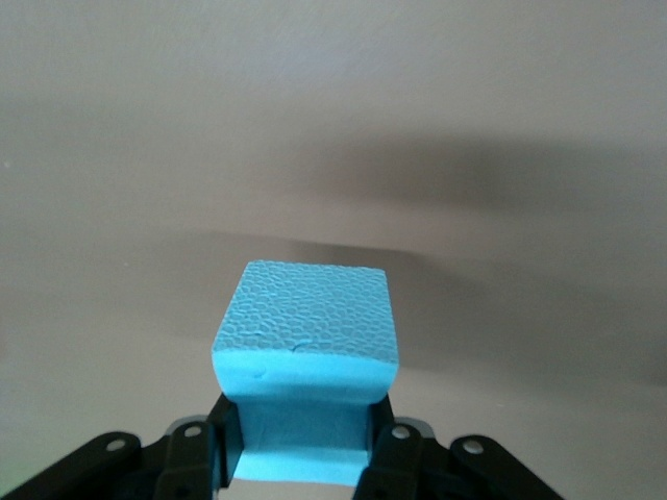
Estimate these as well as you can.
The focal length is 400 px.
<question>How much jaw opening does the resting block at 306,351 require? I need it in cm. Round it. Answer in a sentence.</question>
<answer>The resting block at 306,351 has a width of 6 cm.</answer>
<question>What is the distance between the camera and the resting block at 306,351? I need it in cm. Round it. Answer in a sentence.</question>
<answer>The resting block at 306,351 has a depth from the camera of 13 cm.</answer>
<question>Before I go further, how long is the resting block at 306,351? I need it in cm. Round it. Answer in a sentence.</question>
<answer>At its longest, the resting block at 306,351 measures roughly 8 cm.</answer>
